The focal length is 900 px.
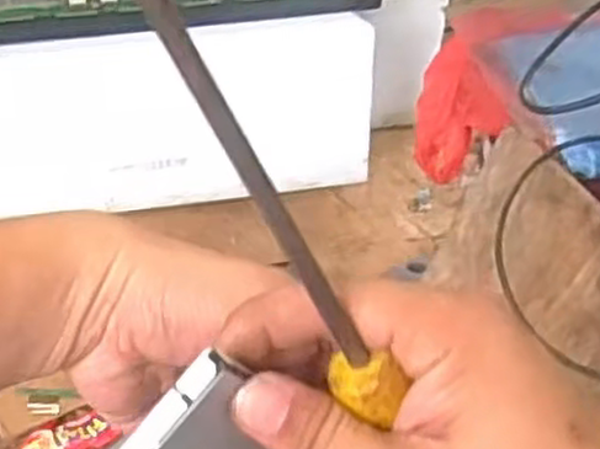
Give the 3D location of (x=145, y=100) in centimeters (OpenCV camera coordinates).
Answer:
(-28.4, -22.6, 162.5)

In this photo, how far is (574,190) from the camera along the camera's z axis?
3.348ft

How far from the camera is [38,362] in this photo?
29.5 cm

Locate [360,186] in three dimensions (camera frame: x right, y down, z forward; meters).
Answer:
(0.105, -0.071, 1.751)

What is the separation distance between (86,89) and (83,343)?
134.3cm

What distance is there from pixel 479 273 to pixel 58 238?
91.9 centimetres

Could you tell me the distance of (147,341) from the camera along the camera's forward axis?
0.994 ft

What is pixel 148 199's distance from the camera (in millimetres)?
1693

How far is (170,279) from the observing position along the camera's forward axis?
11.56 inches

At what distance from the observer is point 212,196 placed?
1.71 meters

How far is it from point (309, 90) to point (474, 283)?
680 millimetres

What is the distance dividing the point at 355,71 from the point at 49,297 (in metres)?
1.43

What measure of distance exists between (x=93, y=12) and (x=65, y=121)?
0.690 ft

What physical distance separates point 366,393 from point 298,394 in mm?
18

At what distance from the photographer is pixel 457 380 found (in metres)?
0.24

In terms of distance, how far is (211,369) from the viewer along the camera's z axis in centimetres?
24.1

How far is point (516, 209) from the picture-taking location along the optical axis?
110.1 centimetres

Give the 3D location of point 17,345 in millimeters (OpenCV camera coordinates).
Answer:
(-93, 40, 285)
